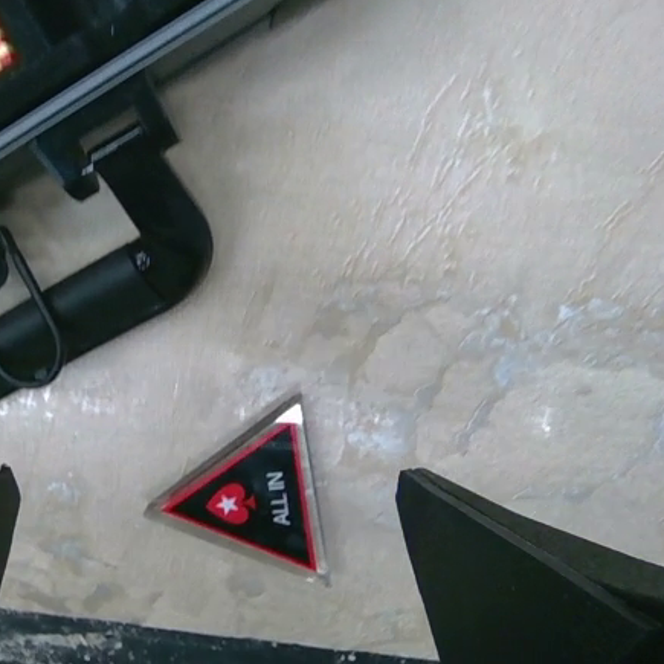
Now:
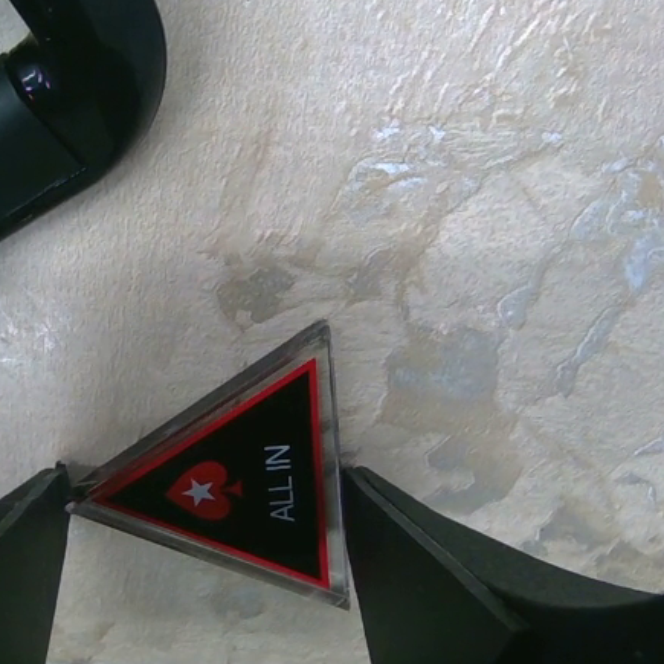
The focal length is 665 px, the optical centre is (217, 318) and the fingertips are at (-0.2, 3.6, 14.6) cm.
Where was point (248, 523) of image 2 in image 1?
[260, 525]
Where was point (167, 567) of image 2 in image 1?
[199, 555]
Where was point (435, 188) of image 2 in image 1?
[372, 320]
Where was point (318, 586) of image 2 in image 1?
[309, 570]
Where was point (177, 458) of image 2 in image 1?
[213, 481]
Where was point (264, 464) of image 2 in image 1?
[268, 486]
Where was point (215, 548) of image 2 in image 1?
[240, 541]
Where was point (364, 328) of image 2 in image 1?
[329, 403]
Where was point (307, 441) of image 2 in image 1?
[293, 471]
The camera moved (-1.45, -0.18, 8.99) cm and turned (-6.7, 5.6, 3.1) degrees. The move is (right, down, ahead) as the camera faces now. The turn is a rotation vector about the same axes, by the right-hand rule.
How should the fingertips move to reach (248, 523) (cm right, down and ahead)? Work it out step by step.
Same point in image 1: (260, 525)
Lens distortion: small
Corrected for the turn = (260, 525) rotated by (6.7, -5.6, -3.1) degrees = (203, 441)
Parallax in y = 441 - 523 = -82 px
Pixels from centre = 441 - 318 = 123 px
Depth = (focal length * move down - pixels from centre * move ahead) / parallax = (665 * (-0.18) - 123 * 8.99) / (-82) = (-119.7 - 1105.77) / (-82) = -1225.47 / (-82) = 14.9 cm
Right of the camera = (x - centre x) * depth / focal length = (248 - 217) * 14.9 / 665 = 0.7 cm
Down from the camera = (y - centre y) * depth / focal length = (523 - 318) * 14.9 / 665 = 4.6 cm
From the fingertips = (right, down, depth) - fingertips = (0.7, 4.6, 14.9) - (-0.2, 3.6, 14.6) = (0.9, 1.0, 0.3) cm
Between the fingers? maybe
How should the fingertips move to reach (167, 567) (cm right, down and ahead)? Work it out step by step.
Same point in image 1: (199, 555)
Lens distortion: small
Corrected for the turn = (199, 555) rotated by (6.7, -5.6, -3.1) degrees = (146, 474)
Parallax in y = 474 - 567 = -93 px
Pixels from centre = 474 - 318 = 156 px
Depth = (focal length * move down - pixels from centre * move ahead) / parallax = (665 * (-0.18) - 156 * 8.99) / (-93) = (-119.7 - 1402.44) / (-93) = -1522.14 / (-93) = 16.4 cm
Right of the camera = (x - centre x) * depth / focal length = (167 - 217) * 16.4 / 665 = -1.2 cm
Down from the camera = (y - centre y) * depth / focal length = (567 - 318) * 16.4 / 665 = 6.1 cm
From the fingertips = (right, down, depth) - fingertips = (-1.2, 6.1, 16.4) - (-0.2, 3.6, 14.6) = (-1.0, 2.5, 1.8) cm
Between the fingers? no
